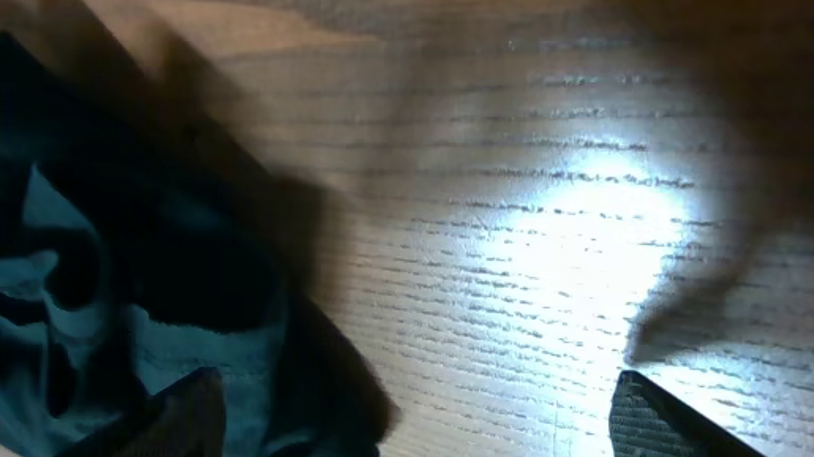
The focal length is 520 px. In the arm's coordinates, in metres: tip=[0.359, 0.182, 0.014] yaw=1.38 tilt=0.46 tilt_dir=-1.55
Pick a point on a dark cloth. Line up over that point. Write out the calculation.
Dark cloth: at (86, 249)
Where the gripper would land: (467, 325)
Error right in the image ~ -0.084 m
Error up in the image ~ 0.013 m
Image right, in the arm's axes = (cos(yaw), sin(yaw)) = (cos(1.38), sin(1.38)) = (0.190, 0.982)
Image up, in the arm's axes = (-sin(yaw), cos(yaw)) = (-0.982, 0.190)
Move = error right * image right + error up * image up = -0.084 * (0.190, 0.982) + 0.013 * (-0.982, 0.190) = (-0.029, -0.080) m
New position = tip + move = (0.359, 0.182) + (-0.029, -0.080) = (0.330, 0.102) m
Length of the move = sqrt((-0.029)**2 + (-0.080)**2) = 0.085 m
Already lined up (within 0.02 m)? 0.085 >= 0.02, so no
